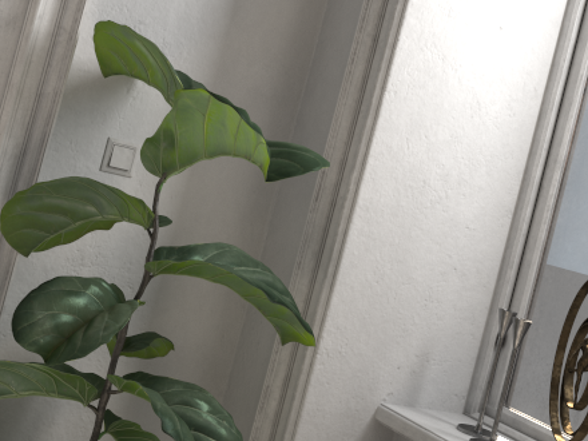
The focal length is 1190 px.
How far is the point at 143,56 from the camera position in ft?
8.41

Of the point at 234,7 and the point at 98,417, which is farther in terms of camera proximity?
the point at 234,7

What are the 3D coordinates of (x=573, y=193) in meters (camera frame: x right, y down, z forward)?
(0.67, -0.07, 2.81)

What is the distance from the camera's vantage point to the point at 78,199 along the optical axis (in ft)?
8.28

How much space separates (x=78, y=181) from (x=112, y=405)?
653mm

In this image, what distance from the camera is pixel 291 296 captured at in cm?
263

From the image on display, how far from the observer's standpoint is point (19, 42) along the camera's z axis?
2624 millimetres

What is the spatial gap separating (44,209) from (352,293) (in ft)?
2.32

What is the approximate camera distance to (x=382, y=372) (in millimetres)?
2798

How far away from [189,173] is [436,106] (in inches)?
24.3

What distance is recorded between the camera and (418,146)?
274cm

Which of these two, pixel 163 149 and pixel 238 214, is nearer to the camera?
pixel 163 149

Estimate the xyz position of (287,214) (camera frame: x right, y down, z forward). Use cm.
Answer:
(-1, -2, 293)

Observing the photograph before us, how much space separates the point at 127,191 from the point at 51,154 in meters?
0.21

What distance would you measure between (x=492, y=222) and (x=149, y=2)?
3.21ft

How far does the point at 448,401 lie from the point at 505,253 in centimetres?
39

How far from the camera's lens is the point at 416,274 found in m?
2.80

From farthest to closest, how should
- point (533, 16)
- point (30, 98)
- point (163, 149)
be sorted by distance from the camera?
point (533, 16)
point (30, 98)
point (163, 149)

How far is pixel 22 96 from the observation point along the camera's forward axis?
104 inches

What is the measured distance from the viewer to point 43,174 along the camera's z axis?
2.70m

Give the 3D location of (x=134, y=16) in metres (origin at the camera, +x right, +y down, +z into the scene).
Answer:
(-0.37, -0.47, 2.74)

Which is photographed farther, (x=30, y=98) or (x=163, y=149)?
(x=30, y=98)

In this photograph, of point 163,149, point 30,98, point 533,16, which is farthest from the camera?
point 533,16
